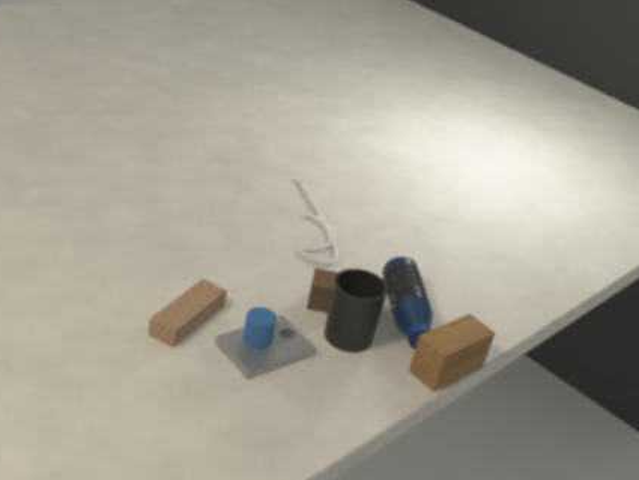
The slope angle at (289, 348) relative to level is 1 deg.
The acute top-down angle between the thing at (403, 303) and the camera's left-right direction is 84 deg.
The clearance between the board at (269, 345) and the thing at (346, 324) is 0.028 metres.
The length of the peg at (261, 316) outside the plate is 0.034 metres.
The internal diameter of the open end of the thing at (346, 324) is 0.056 metres.
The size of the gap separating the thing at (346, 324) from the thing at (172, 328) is 0.123 metres.
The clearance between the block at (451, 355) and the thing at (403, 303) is 0.008 metres.
